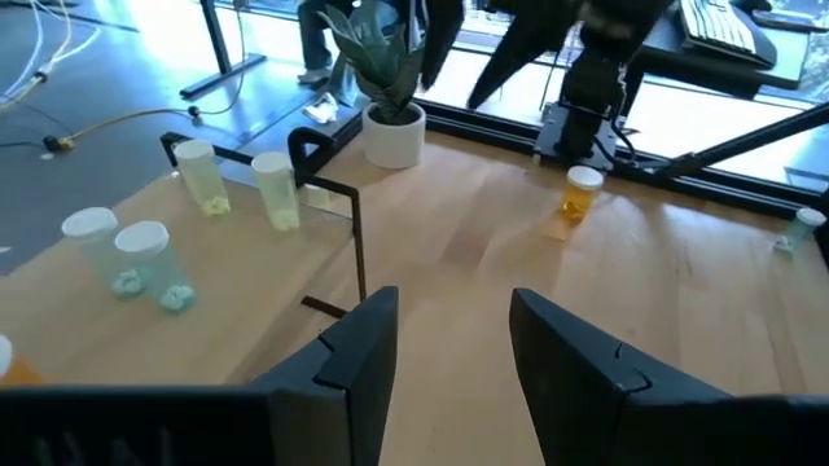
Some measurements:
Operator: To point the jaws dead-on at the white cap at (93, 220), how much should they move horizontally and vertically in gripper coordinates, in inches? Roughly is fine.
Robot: left by 8in; down by 1in
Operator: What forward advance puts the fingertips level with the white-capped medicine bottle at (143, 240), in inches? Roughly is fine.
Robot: about 5in
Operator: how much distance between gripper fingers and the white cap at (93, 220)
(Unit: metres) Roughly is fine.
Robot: about 0.26m
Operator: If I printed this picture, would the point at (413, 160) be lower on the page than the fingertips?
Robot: no
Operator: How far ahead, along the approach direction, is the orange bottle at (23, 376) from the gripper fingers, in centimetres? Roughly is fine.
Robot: about 6cm
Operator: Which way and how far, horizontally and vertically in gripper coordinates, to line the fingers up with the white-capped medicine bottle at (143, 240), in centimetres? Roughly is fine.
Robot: left by 17cm; down by 3cm
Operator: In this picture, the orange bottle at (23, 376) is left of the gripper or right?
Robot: left
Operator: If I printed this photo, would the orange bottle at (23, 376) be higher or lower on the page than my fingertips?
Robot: lower
